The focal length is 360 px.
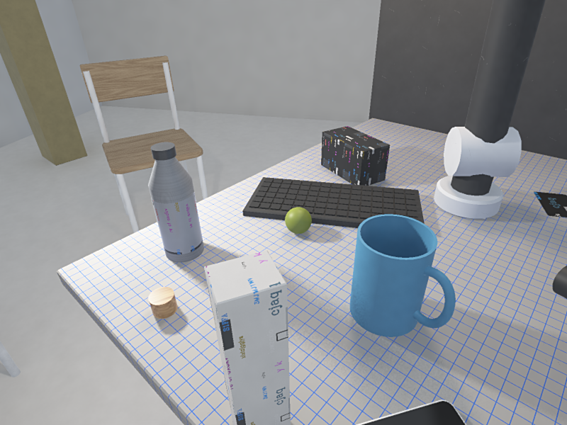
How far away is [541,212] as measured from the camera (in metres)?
0.622

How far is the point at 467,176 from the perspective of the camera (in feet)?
1.948

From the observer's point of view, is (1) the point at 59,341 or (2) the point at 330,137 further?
(1) the point at 59,341

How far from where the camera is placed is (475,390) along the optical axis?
0.355m

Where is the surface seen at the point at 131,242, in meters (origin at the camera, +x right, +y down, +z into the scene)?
(-0.242, 0.048, 0.576)

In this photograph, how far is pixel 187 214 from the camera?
19.60 inches

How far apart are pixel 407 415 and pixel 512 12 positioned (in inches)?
20.08

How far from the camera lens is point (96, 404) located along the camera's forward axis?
1.188 metres

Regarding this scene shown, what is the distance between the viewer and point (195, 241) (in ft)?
1.726

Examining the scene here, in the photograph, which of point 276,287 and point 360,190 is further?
point 360,190

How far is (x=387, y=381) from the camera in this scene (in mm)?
366

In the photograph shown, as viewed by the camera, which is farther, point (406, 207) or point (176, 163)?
point (406, 207)

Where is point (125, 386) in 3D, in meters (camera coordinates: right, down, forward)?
(-0.540, 0.596, 1.239)

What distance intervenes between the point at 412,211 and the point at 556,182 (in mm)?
343

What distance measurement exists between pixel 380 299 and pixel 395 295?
0.017 metres

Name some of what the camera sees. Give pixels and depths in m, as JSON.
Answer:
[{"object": "ball", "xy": [298, 220], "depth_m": 0.558}, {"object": "box", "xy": [252, 337], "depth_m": 0.231}, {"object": "mug", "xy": [395, 279], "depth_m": 0.365}, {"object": "bottle", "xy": [175, 205], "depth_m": 0.482}]

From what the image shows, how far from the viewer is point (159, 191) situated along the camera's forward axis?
0.469m

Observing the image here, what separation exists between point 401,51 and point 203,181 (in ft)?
4.012
